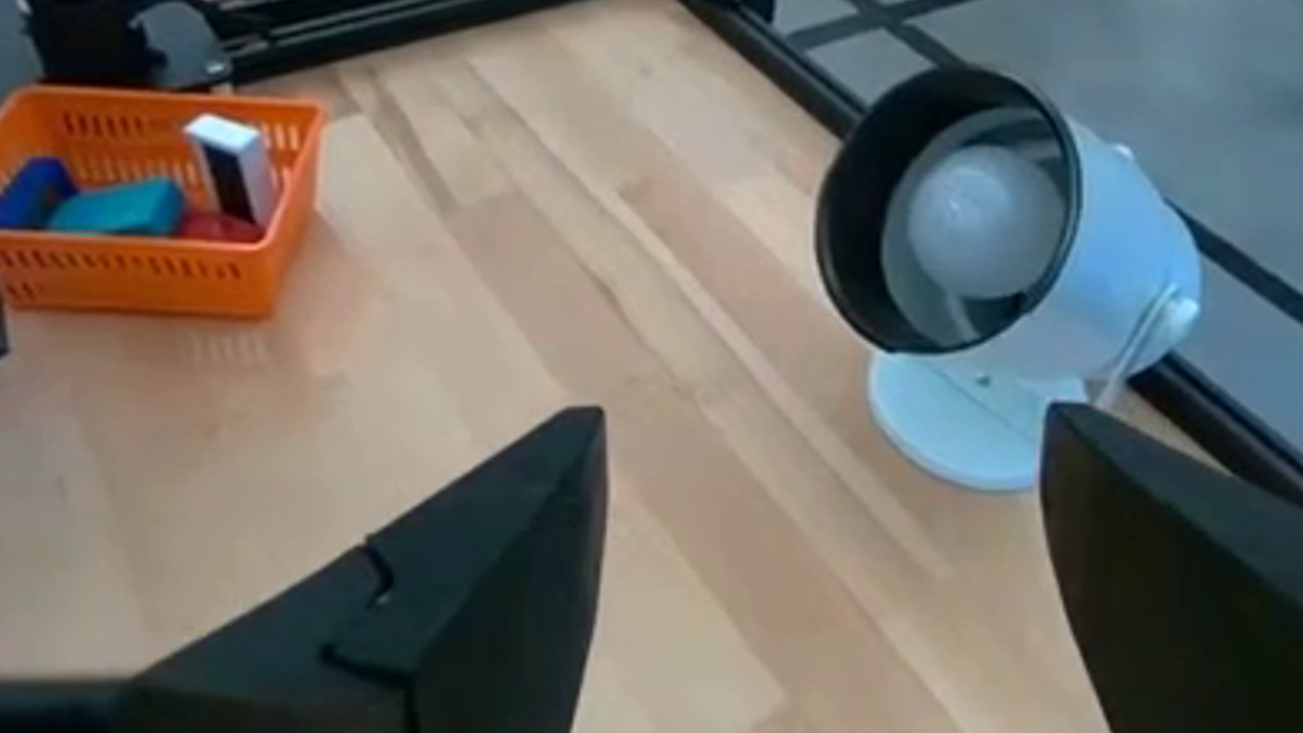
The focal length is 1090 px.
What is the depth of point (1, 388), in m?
0.47
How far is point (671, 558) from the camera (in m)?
0.44
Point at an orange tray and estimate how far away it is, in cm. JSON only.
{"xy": [114, 131], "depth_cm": 54.8}
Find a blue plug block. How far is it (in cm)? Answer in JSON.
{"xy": [134, 208], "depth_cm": 50.8}
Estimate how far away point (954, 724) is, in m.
0.40
